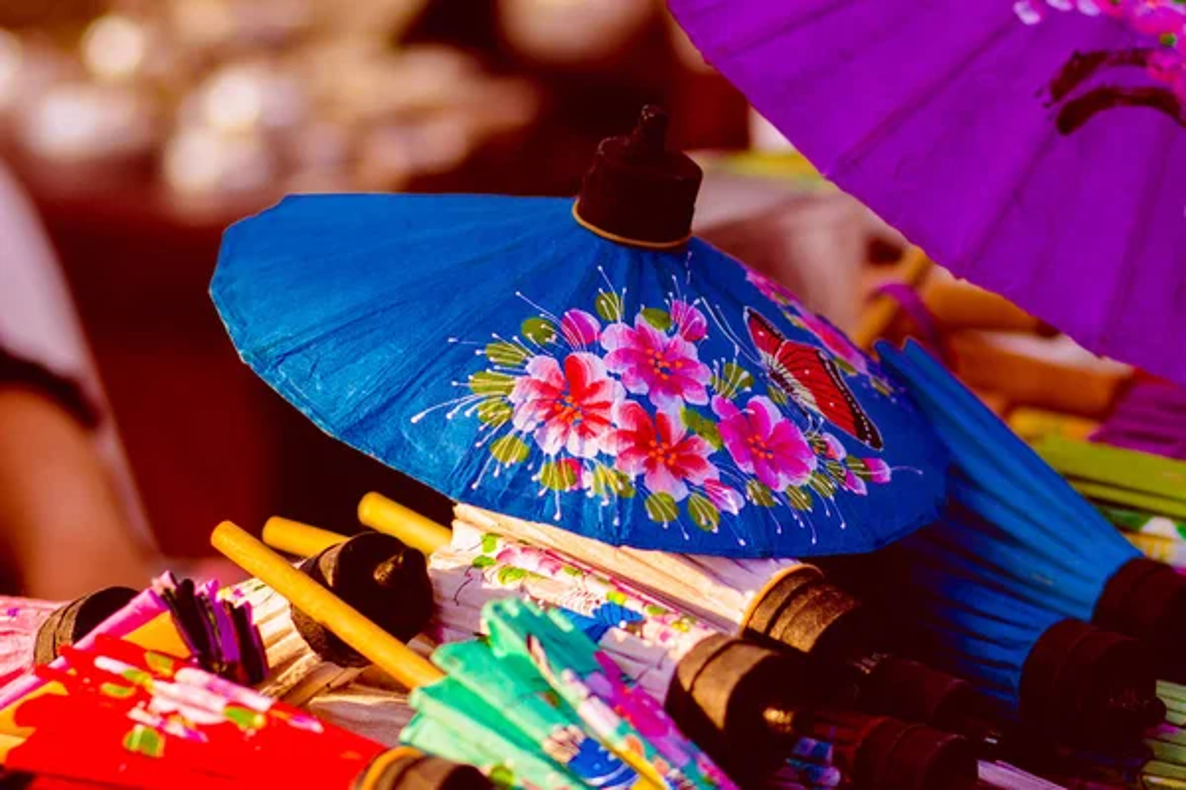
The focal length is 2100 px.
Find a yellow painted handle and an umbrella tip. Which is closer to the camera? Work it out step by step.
Yellow painted handle: pixel (325, 607), depth ≈ 93.3 cm
Umbrella tip: pixel (641, 188), depth ≈ 105.2 cm
Comparison: 93.3 < 105.2
Closer to the camera: yellow painted handle
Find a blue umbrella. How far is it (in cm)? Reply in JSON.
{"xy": [580, 366], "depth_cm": 100.4}
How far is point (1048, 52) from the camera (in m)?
1.136
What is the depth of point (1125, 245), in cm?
112.7
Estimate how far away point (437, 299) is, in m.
1.027
